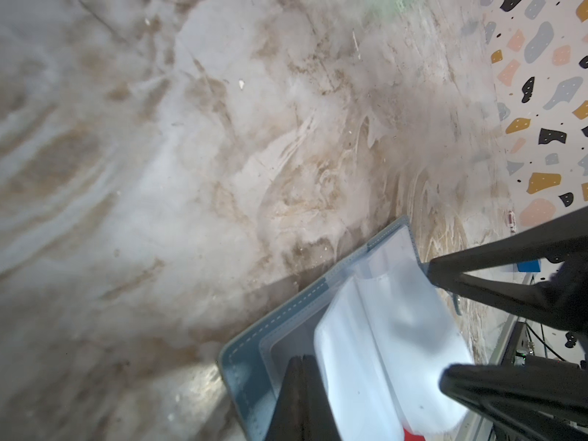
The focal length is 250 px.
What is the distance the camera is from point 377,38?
0.650 feet

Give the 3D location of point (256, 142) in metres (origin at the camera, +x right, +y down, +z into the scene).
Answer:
(-0.017, -0.033, 0.112)

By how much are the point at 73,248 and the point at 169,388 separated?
0.05m

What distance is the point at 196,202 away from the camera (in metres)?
0.09

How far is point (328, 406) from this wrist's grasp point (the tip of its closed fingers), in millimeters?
27

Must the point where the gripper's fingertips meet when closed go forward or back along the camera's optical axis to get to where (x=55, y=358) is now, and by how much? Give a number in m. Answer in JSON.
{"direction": "back", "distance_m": 0.029}

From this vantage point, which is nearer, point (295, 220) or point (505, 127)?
point (295, 220)

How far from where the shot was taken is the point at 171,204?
0.09m

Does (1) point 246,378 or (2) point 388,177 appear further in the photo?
(2) point 388,177

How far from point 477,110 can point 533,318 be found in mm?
359

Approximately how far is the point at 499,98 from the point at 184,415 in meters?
0.74

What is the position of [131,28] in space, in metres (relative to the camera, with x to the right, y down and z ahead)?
(-0.054, -0.060, 0.087)

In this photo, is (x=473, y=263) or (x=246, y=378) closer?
(x=246, y=378)

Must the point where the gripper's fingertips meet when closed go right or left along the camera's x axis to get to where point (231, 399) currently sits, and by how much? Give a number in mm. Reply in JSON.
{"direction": "left", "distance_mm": 26}

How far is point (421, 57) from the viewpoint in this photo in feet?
0.83

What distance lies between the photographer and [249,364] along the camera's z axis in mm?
96

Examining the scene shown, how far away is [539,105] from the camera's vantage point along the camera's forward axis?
0.49 metres

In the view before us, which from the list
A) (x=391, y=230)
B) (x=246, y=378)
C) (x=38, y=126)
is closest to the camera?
(x=38, y=126)

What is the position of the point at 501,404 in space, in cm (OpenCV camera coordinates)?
(7.1, 5.9, 8.0)

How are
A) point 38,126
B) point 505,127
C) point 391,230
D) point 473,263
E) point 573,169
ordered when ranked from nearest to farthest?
point 38,126 < point 473,263 < point 391,230 < point 573,169 < point 505,127

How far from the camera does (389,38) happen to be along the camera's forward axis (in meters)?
0.21

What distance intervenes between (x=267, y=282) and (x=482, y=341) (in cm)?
30.7

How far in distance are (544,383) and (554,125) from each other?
2.118 ft

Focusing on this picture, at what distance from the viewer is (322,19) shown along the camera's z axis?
0.507 ft

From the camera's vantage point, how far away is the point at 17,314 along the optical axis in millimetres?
62

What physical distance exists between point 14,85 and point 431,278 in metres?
0.17

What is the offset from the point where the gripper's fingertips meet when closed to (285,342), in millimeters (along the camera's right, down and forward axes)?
(-7, -4, 14)
